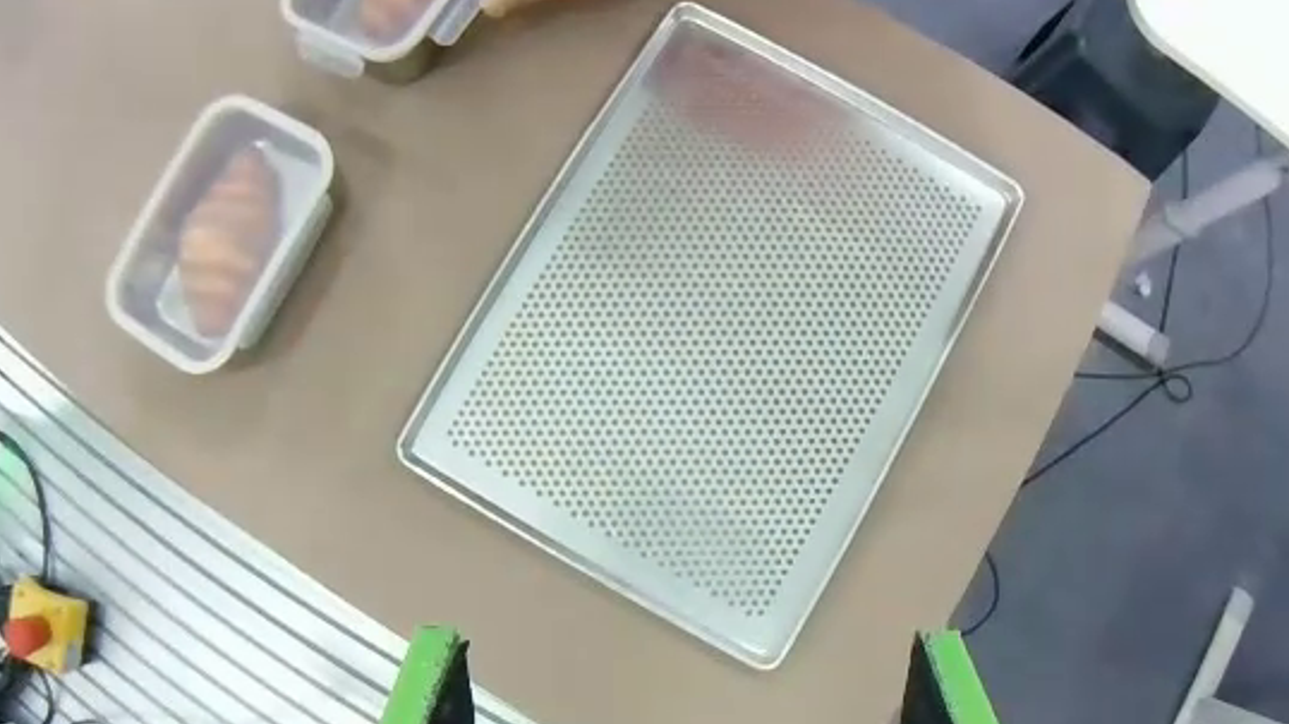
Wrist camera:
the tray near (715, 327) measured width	31.1 cm
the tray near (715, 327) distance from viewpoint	61.0 cm
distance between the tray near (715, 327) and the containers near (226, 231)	37.1 cm
